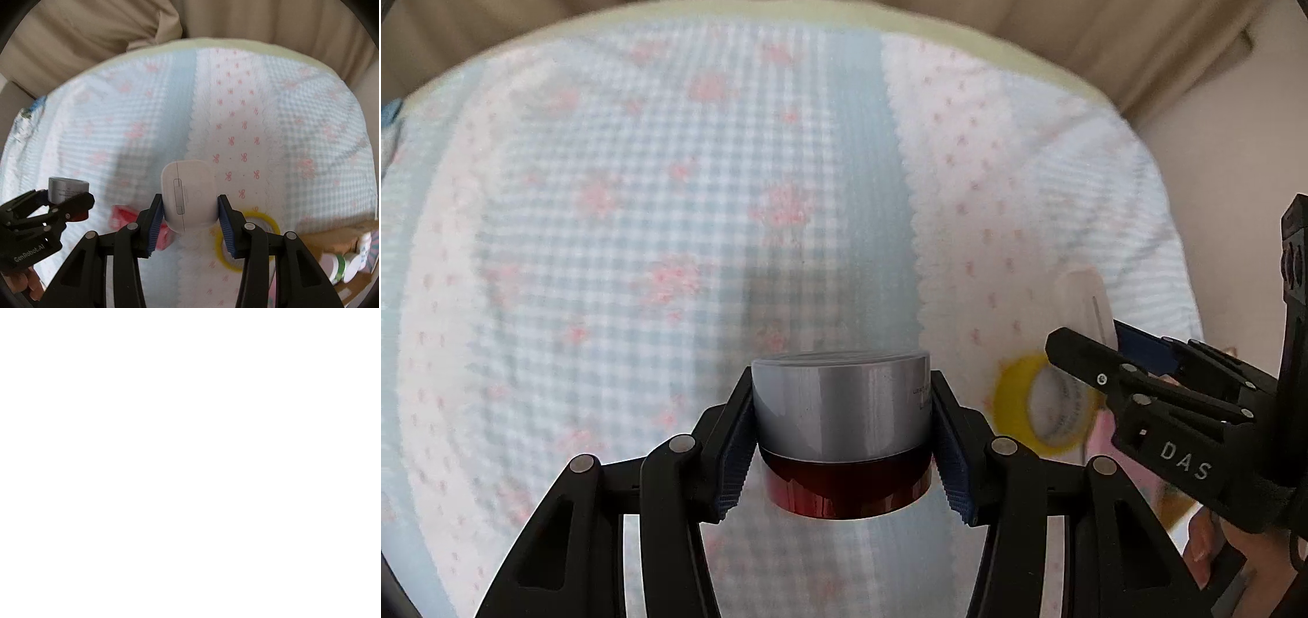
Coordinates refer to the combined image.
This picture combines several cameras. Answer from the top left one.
> Width of the white case at x=189, y=192 greater than 1.8 cm? Yes or no?
Yes
> dist the tape at x=268, y=219 to the white case at x=189, y=192?
Close to 16.1 cm.
